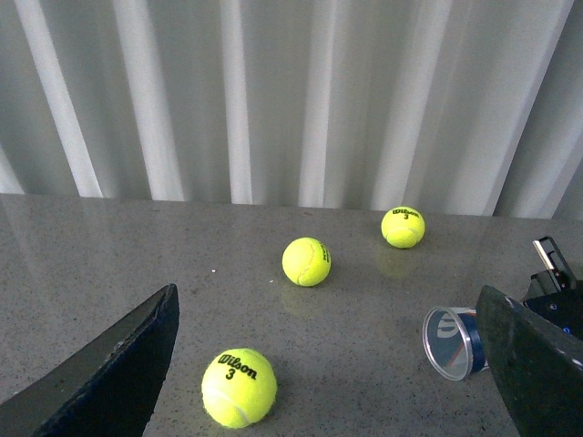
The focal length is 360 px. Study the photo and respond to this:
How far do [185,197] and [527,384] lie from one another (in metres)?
0.697

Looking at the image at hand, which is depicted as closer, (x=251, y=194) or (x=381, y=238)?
(x=381, y=238)

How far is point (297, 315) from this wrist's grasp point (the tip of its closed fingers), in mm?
373

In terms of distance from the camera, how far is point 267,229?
63.9cm

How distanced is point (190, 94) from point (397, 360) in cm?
52.5

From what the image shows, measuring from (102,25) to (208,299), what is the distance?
0.459 metres

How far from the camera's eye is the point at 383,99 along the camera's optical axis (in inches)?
24.27

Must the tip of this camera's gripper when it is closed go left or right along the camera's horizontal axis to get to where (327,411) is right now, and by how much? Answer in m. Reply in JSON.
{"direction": "right", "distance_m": 0.027}

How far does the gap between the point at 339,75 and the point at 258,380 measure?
0.466 m

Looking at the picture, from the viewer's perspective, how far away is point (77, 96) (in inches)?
23.59

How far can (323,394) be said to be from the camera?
0.368m

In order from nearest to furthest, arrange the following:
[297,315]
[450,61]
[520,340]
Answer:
[520,340], [297,315], [450,61]

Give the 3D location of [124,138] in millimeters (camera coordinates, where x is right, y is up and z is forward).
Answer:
(-313, 160, 678)

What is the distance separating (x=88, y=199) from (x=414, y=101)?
2.054 feet

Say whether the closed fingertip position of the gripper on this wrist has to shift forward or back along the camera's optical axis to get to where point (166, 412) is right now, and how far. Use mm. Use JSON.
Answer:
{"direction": "forward", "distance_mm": 241}

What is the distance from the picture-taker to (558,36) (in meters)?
0.536

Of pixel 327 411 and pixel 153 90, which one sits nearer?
pixel 327 411

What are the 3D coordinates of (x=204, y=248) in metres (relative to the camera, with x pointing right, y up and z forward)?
(-0.138, -0.039, 0.579)

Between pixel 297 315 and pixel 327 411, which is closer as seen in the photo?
pixel 327 411

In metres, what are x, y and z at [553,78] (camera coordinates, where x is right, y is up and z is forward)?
(0.430, 0.238, 0.591)

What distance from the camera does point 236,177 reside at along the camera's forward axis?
698 millimetres

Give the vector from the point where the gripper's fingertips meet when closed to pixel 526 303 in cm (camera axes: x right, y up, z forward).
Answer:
(20.6, -5.2, 22.8)

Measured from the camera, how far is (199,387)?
36.8cm

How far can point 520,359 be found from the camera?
83mm

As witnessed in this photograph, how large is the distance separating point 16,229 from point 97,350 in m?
0.675

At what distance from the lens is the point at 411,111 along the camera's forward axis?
1.994 feet

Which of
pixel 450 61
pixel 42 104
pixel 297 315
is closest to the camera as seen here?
pixel 297 315
